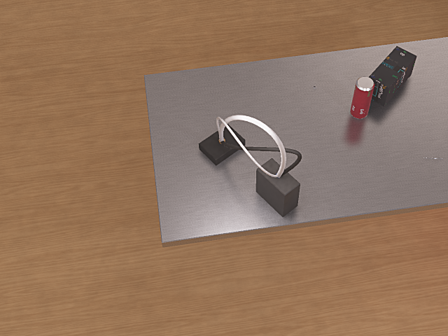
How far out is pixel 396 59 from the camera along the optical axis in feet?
6.60

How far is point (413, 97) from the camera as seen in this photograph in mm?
2039

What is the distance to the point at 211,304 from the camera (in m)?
2.39

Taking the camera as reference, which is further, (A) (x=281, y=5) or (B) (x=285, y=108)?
(A) (x=281, y=5)

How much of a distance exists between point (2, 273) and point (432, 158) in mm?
1580

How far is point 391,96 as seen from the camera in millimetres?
2033

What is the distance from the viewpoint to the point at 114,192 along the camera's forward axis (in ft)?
8.76

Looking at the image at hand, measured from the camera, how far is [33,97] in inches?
116.60

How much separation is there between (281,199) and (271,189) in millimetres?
38

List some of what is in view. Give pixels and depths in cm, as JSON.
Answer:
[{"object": "box", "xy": [392, 74], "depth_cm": 197.8}]

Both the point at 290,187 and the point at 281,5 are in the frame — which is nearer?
the point at 290,187

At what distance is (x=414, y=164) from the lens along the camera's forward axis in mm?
1898

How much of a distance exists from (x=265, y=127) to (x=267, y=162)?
209 mm

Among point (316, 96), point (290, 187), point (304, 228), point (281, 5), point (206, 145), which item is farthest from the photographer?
point (281, 5)

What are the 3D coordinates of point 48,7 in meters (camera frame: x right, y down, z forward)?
(-0.862, -0.790, 3.292)

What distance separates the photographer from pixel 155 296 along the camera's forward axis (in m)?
2.41

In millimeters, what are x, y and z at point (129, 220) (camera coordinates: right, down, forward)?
(-365, 202, 2594)
